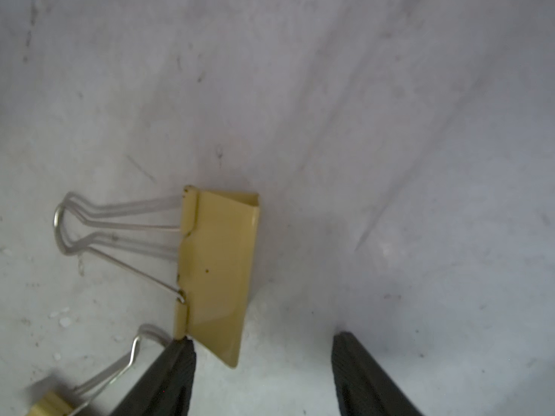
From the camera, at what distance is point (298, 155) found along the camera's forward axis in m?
0.087

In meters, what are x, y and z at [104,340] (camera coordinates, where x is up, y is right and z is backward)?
(-0.053, -0.075, -0.105)

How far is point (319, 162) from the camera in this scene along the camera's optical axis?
0.087 meters

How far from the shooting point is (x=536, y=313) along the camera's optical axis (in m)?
0.095

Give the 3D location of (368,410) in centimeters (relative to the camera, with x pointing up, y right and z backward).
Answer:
(-5.0, 2.4, -7.0)

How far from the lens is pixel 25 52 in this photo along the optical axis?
82 millimetres

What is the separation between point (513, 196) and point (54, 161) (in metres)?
0.162

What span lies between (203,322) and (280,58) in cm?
8.5

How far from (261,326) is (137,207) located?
65 millimetres

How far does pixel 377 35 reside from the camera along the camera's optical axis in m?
0.079

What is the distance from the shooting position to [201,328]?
0.085 metres

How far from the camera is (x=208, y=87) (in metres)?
0.083

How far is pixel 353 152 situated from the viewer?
0.282ft

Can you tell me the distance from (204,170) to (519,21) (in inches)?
4.09

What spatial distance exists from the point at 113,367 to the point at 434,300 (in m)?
0.134

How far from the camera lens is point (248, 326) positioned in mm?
101

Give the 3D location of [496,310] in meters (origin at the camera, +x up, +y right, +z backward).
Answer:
(-0.034, 0.077, -0.095)

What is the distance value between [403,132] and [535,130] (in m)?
0.039
